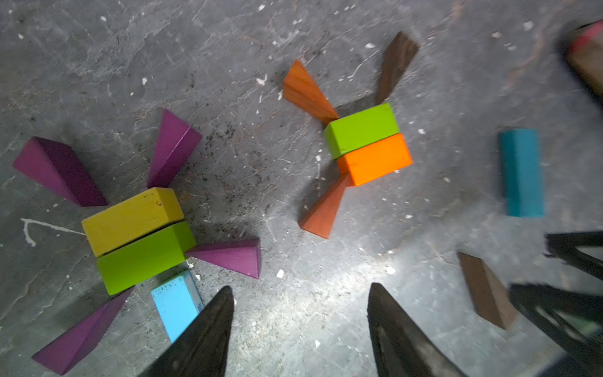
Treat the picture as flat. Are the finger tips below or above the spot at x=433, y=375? Above.
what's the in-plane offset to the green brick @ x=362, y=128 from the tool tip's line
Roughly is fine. 6 centimeters to the right / 4 centimeters up.
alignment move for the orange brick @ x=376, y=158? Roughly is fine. 7 centimeters to the right / 2 centimeters up.
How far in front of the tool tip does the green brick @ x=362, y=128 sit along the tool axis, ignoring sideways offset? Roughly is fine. 13 centimeters.
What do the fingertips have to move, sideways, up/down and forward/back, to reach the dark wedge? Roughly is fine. 9 centimeters to the right / 9 centimeters up / 17 centimeters forward.
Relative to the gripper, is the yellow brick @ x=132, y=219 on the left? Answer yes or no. Yes.
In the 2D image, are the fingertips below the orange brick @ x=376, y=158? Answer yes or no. Yes.
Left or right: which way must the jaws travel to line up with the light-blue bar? Left.
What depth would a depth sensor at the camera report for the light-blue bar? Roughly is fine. 18 centimeters.
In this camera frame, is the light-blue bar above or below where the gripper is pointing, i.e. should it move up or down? Down.
